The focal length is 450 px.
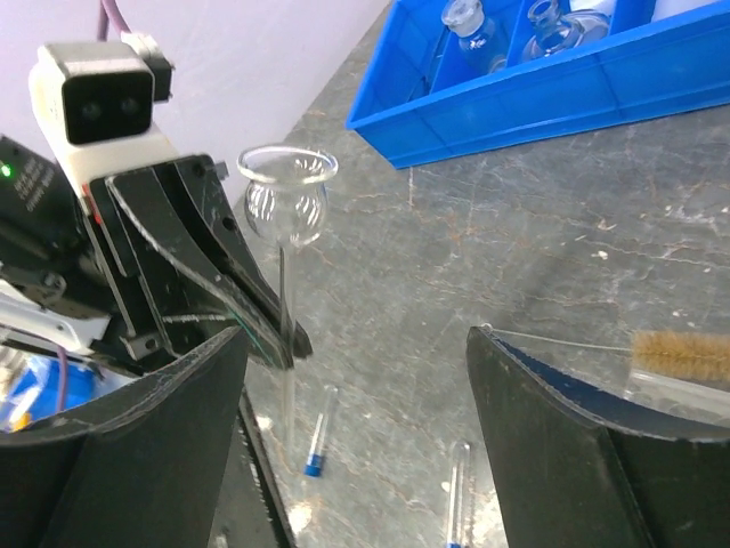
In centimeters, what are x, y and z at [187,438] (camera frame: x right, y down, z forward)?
(-3.8, 3.5, 9.6)

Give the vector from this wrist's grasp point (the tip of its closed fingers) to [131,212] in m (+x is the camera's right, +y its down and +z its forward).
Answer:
(-0.107, -0.050, 0.061)

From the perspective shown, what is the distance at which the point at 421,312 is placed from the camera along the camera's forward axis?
1.349ft

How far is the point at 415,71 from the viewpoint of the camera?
0.54 metres

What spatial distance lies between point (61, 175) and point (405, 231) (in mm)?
307

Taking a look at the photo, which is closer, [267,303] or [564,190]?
[267,303]

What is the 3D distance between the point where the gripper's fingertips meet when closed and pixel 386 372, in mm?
270

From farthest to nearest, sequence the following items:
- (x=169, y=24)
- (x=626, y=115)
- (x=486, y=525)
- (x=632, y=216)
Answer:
(x=169, y=24) > (x=626, y=115) > (x=632, y=216) > (x=486, y=525)

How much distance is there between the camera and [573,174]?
0.37 metres

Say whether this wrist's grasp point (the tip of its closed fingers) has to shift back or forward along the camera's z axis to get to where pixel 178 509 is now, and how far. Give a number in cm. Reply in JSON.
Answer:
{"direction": "back", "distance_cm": 5.8}

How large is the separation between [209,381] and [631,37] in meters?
0.33

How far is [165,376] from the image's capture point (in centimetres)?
10.0

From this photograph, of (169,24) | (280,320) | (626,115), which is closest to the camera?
(280,320)

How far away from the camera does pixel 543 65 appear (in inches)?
12.69

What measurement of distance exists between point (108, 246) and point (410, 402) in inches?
10.15

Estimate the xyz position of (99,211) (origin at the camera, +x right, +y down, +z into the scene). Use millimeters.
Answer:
(-127, -30, 213)

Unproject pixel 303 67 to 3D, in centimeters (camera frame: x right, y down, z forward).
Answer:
(-10.7, -37.6, 80.7)

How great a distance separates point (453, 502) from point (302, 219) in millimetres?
255

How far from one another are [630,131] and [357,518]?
38.0 cm

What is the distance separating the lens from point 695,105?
31.6cm

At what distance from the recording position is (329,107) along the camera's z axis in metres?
0.73

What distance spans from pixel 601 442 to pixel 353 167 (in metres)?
0.56

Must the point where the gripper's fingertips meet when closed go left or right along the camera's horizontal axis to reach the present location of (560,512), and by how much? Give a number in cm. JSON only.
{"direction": "right", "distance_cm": 3.8}

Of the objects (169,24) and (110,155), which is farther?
(169,24)

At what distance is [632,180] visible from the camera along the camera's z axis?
330 millimetres

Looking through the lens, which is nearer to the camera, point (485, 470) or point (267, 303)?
point (267, 303)

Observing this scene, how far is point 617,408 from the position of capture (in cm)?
7.9
